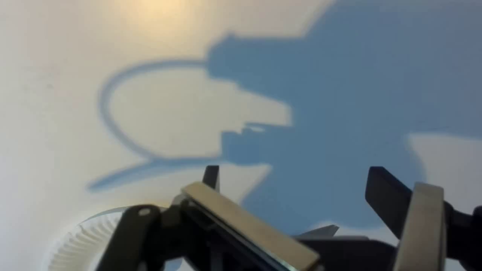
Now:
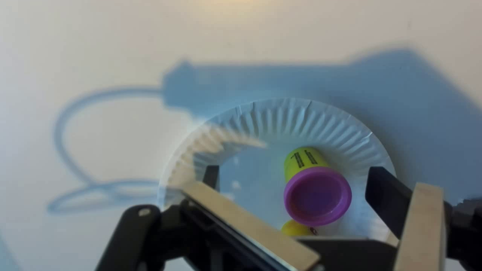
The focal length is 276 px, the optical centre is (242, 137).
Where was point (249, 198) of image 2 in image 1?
out of view
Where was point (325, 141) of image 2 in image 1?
hidden
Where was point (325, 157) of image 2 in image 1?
hidden
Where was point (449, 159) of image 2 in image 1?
[259, 213]
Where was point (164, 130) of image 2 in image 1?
[33, 251]
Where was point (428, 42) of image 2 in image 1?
[190, 146]
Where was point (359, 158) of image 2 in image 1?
hidden
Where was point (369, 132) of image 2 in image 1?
hidden
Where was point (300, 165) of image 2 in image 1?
hidden
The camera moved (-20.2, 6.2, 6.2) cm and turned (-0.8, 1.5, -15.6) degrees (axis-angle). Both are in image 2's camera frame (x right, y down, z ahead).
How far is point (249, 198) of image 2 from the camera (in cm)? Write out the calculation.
Same point in image 1: out of view, so can't triangulate
Estimated depth ≈ 27.2 cm
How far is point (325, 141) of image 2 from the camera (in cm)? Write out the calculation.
Same point in image 1: hidden, so can't triangulate
Estimated depth ≈ 24.3 cm
